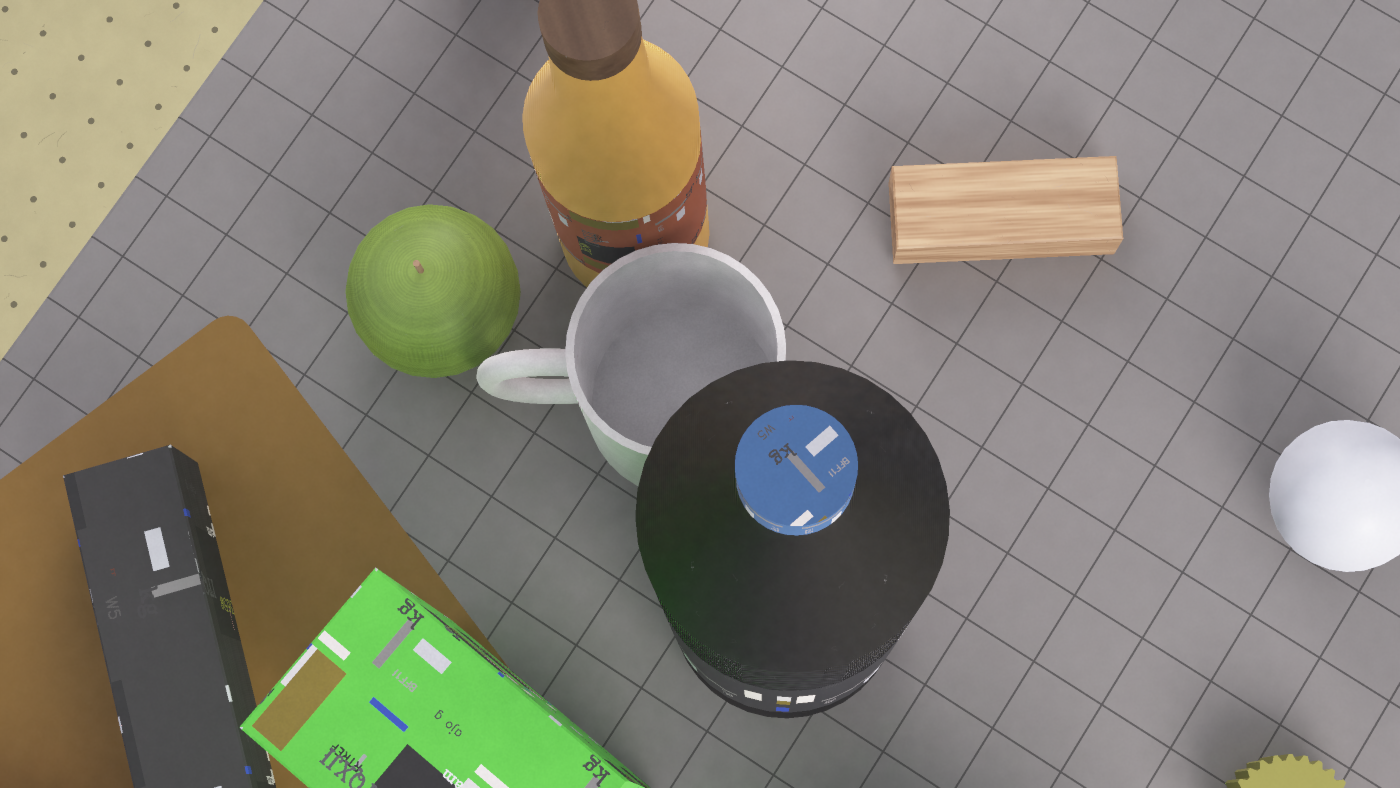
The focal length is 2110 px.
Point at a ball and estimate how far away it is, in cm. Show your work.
Pixel: (1340, 495)
Edge pixels: (1334, 421), (1334, 569)
Size in the image = 569 − 421 = 148 px
Actual size ≈ 5.5 cm
Depth = focal length × actual size / size in the image = 2110 × 5.5 / 148 = 78.4 cm
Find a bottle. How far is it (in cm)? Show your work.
Pixel: (613, 136)
Edge pixels: (530, 154), (696, 99)
Size in the image = √((696 − 530)² + (154 − 99)²) = 175 px
Actual size ≈ 5.9 cm
Depth = focal length × actual size / size in the image = 2110 × 5.9 / 175 = 71.1 cm
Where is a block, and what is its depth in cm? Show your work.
Pixel: (1005, 210)
Edge pixels: (890, 215), (1120, 204)
Size in the image = √((1120 − 890)² + (215 − 204)²) = 230 px
Actual size ≈ 9.0 cm
Depth = focal length × actual size / size in the image = 2110 × 9.0 / 230 = 82.6 cm
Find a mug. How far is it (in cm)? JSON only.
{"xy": [646, 346], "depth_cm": 83.6}
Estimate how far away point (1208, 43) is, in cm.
85.9
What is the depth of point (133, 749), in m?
0.772
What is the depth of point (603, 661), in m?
0.815
